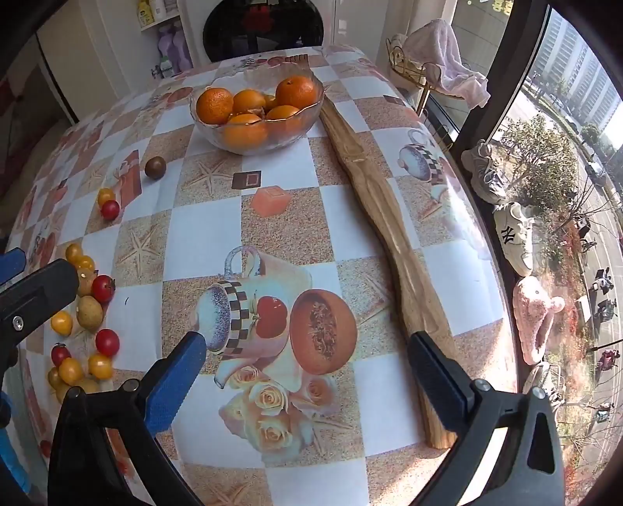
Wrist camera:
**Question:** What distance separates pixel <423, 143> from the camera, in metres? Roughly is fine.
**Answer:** 0.19 metres, roughly.

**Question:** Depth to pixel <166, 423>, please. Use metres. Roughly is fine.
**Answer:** 0.06 metres from the camera.

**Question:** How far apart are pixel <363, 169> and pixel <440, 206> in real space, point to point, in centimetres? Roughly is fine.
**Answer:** Straight line: 7 centimetres.

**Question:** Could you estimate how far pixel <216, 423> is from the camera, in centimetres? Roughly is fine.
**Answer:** About 12 centimetres.

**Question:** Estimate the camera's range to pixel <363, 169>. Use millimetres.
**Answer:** The depth is 178 millimetres.

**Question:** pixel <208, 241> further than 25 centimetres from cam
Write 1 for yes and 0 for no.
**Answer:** 0

